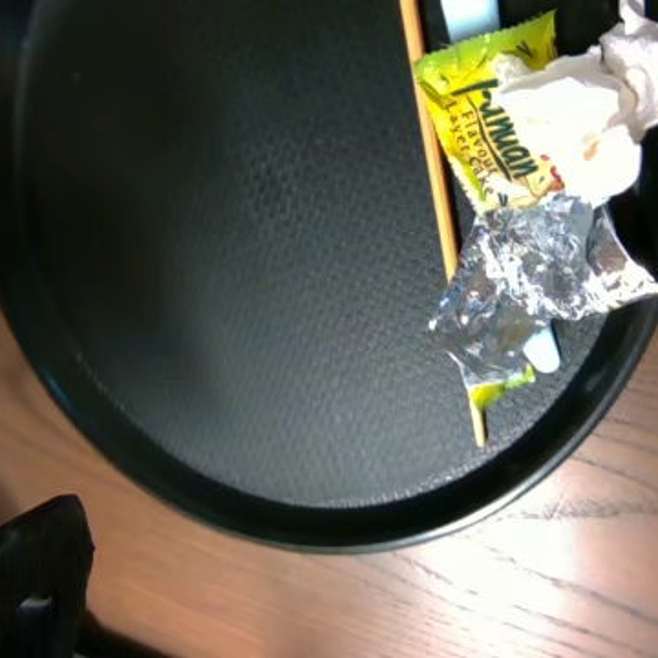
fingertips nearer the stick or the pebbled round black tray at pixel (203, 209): the stick
